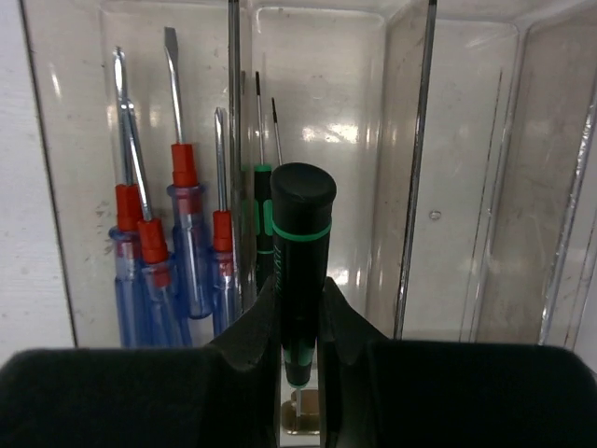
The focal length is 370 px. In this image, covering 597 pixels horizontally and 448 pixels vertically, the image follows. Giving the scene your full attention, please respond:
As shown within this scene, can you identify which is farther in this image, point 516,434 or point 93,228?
point 93,228

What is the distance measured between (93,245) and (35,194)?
1.70 inches

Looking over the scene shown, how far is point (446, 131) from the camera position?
0.712 ft

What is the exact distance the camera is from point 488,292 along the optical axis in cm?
24.3

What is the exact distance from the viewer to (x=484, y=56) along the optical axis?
20.7 centimetres

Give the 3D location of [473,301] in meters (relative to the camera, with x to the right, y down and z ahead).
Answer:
(0.117, 0.051, 0.250)

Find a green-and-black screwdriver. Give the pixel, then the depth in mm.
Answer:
(300, 234), 92 mm

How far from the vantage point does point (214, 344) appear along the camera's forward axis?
0.081 meters

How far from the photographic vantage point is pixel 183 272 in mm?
210

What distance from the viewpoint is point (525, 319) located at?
20.3 centimetres

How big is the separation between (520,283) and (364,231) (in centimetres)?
9.3

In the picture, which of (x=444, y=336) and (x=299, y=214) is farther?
(x=444, y=336)

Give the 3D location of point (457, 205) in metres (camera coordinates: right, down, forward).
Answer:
(0.097, -0.013, 0.230)

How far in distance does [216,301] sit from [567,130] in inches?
8.07

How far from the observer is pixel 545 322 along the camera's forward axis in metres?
0.188

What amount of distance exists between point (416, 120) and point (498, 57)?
3.81 inches

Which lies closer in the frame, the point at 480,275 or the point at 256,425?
the point at 256,425

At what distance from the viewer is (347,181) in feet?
0.726
